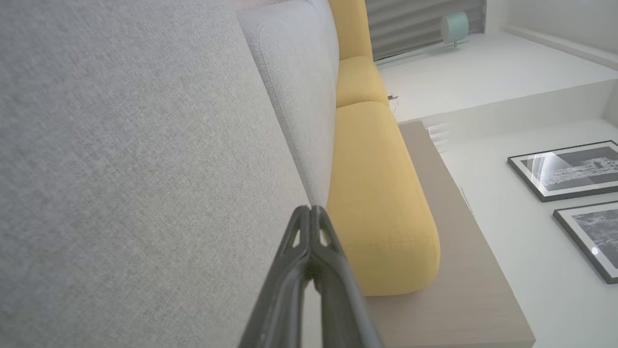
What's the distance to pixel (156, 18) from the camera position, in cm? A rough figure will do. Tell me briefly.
19 centimeters from the camera.

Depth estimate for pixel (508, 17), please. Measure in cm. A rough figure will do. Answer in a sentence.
It's 311 centimeters away.

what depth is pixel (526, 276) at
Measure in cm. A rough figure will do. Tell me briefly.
Depth: 105 centimeters.

